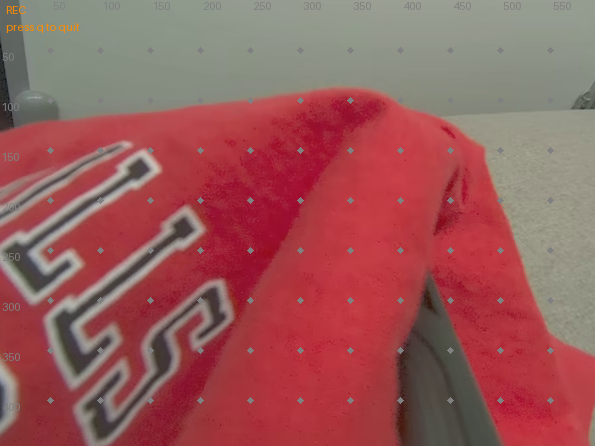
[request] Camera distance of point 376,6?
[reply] The depth is 61.8 cm.
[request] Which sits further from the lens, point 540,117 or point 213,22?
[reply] Point 213,22, by depth.
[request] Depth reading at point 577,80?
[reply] 95.2 cm.
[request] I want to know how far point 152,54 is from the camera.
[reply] I'd say 54.8 cm.
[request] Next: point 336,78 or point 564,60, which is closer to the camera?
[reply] Point 336,78 is closer.
